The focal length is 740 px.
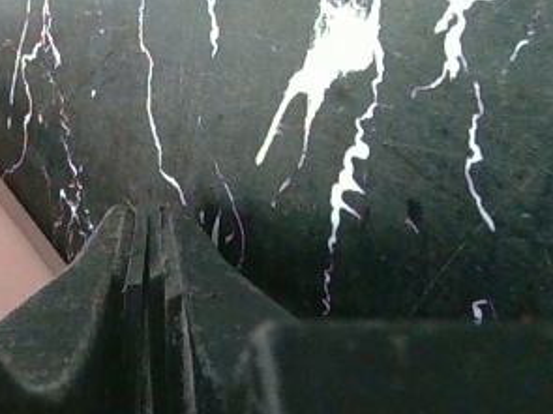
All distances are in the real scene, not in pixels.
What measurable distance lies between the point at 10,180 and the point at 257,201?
10.8cm

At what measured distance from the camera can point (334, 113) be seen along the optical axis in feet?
0.387

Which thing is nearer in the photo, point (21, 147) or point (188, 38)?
point (188, 38)

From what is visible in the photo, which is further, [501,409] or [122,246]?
[122,246]

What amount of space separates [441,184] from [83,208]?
0.345 feet

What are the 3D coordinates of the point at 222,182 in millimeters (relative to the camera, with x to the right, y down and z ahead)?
(-11, -5, 142)

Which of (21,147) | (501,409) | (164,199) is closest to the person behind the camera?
(501,409)

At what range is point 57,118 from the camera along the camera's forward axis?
0.604 ft

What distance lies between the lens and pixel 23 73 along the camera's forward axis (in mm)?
192

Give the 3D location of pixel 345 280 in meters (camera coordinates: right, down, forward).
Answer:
(0.011, 0.012, 0.125)

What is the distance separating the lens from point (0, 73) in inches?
8.00

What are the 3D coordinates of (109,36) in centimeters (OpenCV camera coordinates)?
(-3.7, -3.8, 15.9)

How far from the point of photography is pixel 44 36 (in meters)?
0.180

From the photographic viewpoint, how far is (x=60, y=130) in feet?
0.603

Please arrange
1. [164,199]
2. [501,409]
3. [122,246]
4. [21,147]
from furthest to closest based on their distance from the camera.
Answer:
[21,147]
[164,199]
[122,246]
[501,409]

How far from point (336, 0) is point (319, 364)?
0.088 metres

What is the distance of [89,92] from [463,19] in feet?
0.324

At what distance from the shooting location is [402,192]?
11.3 cm

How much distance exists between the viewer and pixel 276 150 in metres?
0.129

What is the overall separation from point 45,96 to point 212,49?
0.070 m

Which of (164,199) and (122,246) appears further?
(164,199)

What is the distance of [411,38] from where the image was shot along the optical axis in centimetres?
10.5

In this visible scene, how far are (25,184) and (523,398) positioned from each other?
0.192 metres
